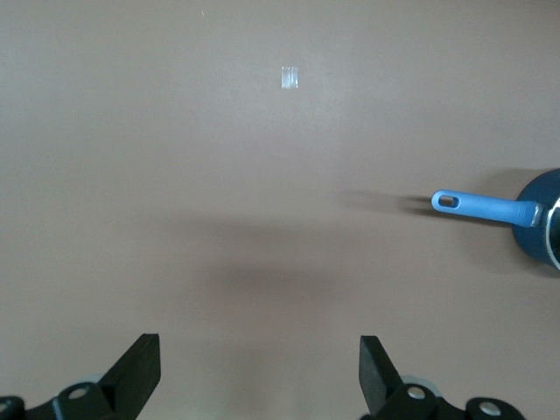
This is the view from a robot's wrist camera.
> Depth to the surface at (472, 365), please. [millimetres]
598 millimetres
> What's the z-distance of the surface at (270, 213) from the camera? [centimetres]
55 centimetres
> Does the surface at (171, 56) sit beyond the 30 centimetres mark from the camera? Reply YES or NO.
YES
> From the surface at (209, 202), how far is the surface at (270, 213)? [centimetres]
10 centimetres
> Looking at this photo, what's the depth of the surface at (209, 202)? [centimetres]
55 centimetres
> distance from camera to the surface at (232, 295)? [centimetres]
58 centimetres
